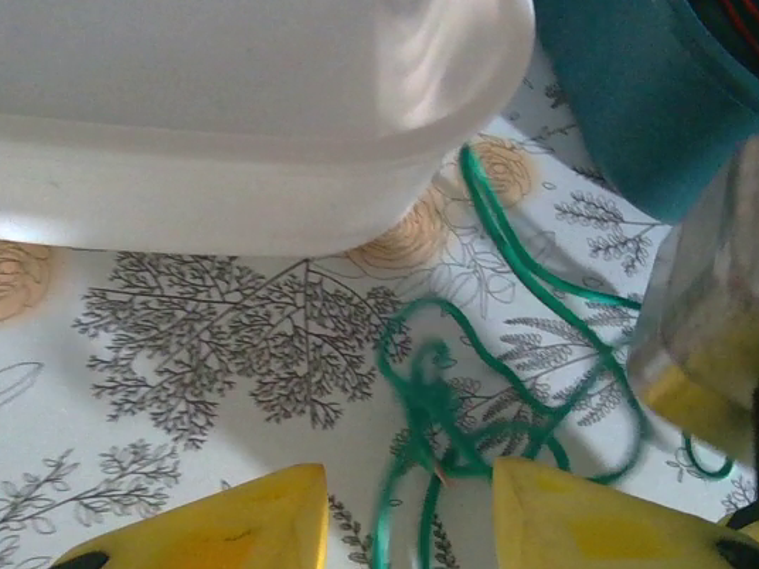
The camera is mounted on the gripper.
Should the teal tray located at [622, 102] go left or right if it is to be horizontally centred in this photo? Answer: Left
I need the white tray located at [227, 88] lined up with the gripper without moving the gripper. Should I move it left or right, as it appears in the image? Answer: Right
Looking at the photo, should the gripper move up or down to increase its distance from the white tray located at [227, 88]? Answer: Down
